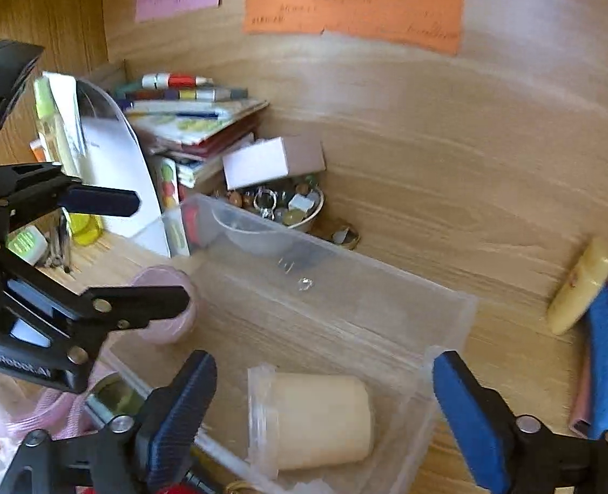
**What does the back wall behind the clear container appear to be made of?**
Wood or wood-effect board

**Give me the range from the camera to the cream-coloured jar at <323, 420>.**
Estimated at 6.0 inches.

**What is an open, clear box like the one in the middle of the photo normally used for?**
It is normally used for storing and organising small items.

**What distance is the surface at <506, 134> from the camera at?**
It's about 9.2 inches away.

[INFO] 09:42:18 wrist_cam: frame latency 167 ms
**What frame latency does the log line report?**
167 ms

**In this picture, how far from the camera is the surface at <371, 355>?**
Depth: 9.7 inches.

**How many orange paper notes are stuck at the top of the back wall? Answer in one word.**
One

